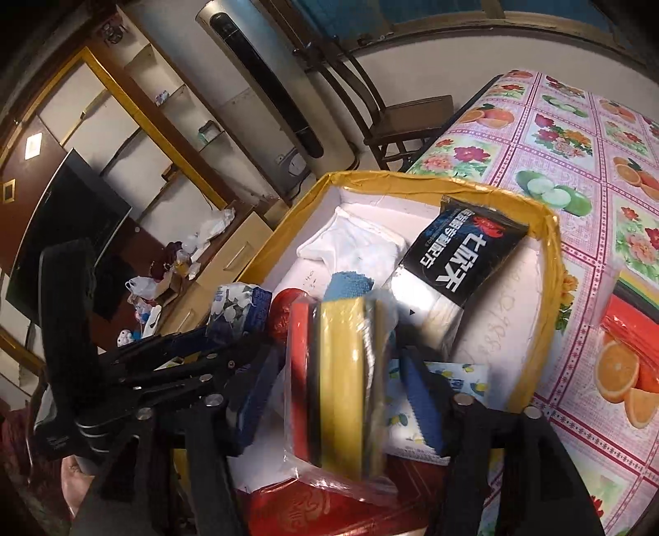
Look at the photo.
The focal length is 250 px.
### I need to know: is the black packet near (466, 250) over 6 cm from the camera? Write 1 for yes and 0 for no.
1

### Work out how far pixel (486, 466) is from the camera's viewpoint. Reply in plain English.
The distance from the camera to pixel (486, 466) is 4.3 cm.

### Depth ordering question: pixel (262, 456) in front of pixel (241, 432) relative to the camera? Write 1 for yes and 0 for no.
0

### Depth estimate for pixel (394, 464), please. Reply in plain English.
Relative to the camera, pixel (394, 464) sits at a depth of 9.8 cm.

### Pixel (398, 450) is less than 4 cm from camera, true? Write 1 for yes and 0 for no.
0

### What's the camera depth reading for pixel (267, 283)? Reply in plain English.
The camera's distance to pixel (267, 283) comes out to 24.5 cm.

